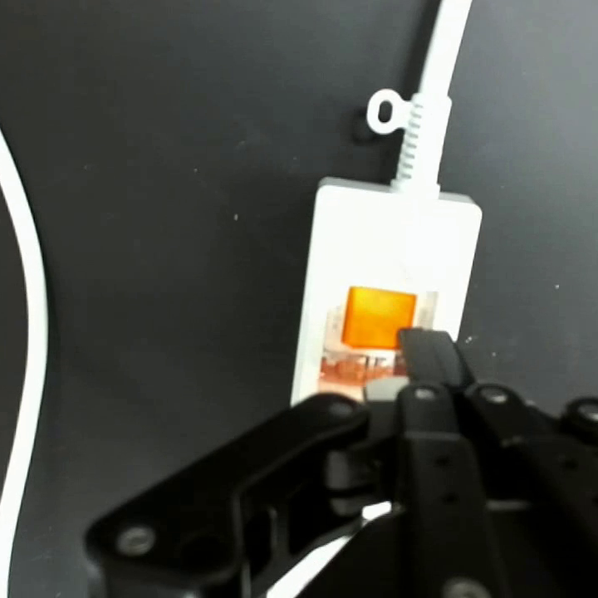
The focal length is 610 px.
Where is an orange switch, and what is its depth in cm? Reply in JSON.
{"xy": [381, 310], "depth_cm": 19.4}
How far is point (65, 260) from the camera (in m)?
0.233
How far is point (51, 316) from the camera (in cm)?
24.0
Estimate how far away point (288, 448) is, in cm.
10.7
